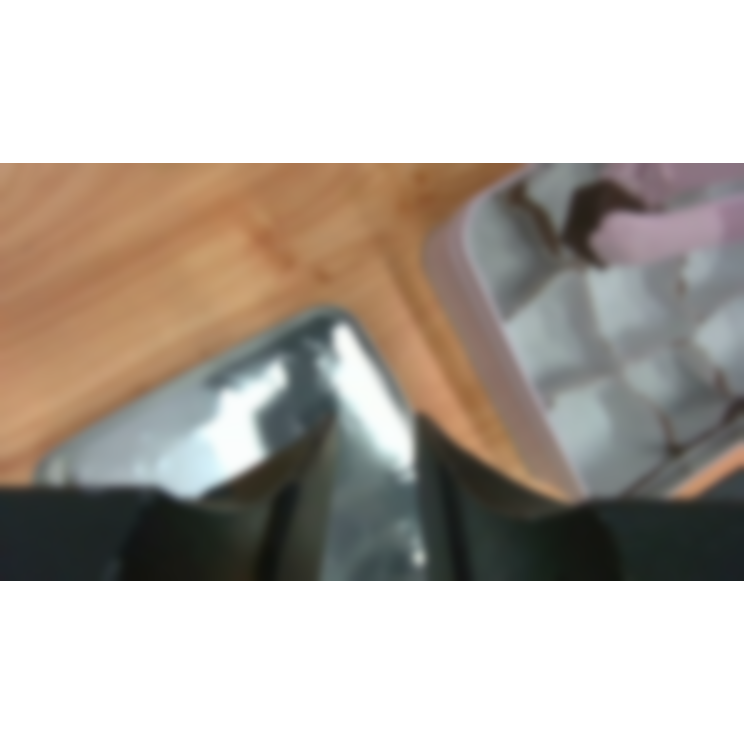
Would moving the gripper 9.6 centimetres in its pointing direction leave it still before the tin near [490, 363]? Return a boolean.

False

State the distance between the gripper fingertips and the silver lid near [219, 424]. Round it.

About 10 centimetres.

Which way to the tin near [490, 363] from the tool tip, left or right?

Right.

